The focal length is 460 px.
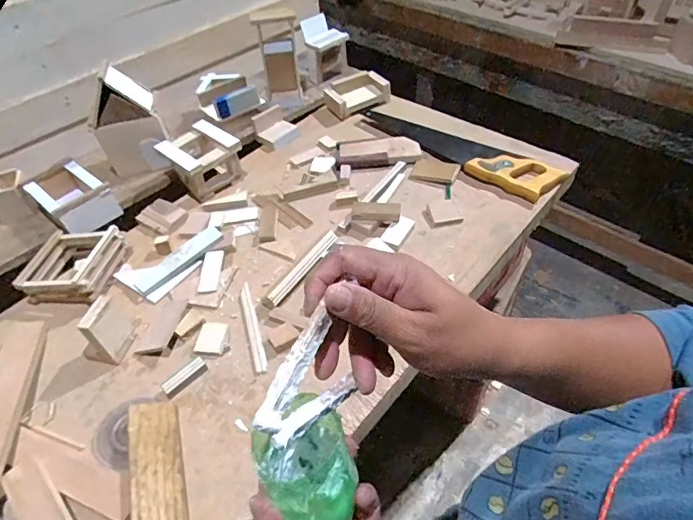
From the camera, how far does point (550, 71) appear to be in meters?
1.429

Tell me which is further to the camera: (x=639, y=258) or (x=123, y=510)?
(x=639, y=258)

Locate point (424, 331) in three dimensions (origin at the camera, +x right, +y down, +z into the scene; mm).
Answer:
(44, 40, 257)

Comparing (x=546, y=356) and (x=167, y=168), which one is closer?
(x=546, y=356)

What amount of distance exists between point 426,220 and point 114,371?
20.31 inches

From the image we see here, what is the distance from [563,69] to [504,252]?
0.981 metres

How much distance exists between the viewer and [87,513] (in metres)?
0.486

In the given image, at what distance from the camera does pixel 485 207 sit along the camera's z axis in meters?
0.783

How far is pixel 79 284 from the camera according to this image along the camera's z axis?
0.658 metres

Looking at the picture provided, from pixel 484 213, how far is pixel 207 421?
52.9 cm

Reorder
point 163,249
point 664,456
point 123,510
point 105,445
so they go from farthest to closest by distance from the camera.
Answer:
point 163,249
point 105,445
point 123,510
point 664,456

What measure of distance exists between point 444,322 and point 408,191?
0.596 meters

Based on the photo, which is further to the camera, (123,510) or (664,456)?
(123,510)

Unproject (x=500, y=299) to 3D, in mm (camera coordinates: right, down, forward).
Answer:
(332, 84, 987)

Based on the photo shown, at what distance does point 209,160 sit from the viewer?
80.3 cm

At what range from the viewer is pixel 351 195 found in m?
0.816

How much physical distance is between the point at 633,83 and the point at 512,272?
71.8 cm

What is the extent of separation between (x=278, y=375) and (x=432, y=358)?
0.086 m

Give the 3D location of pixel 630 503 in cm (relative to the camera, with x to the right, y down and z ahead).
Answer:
(13.6, 11.6, 22.0)

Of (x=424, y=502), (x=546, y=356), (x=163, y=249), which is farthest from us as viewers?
(x=424, y=502)

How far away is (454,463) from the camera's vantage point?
1.255 meters

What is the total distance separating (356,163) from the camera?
87.5 centimetres

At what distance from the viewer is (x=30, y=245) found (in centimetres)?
74.5
